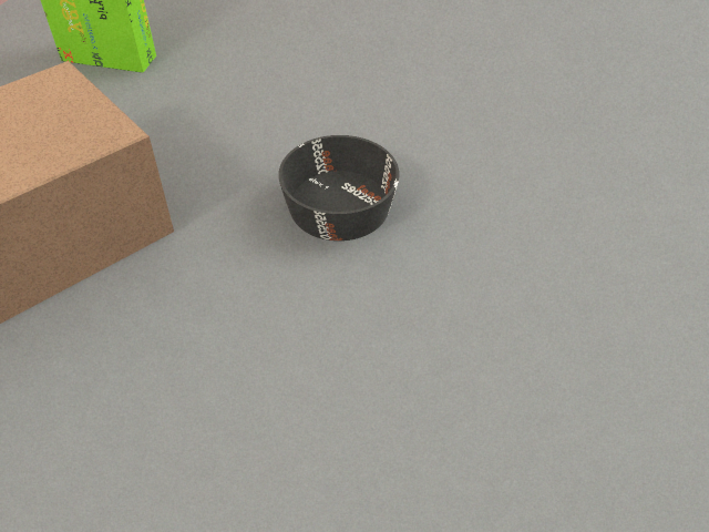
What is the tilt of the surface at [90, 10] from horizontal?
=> 90°
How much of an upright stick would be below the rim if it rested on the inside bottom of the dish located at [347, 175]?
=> 19 millimeters
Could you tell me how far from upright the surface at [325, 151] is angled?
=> 10°
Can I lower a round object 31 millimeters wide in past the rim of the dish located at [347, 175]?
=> yes
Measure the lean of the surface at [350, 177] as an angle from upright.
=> 89°
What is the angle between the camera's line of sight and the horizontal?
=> 48°
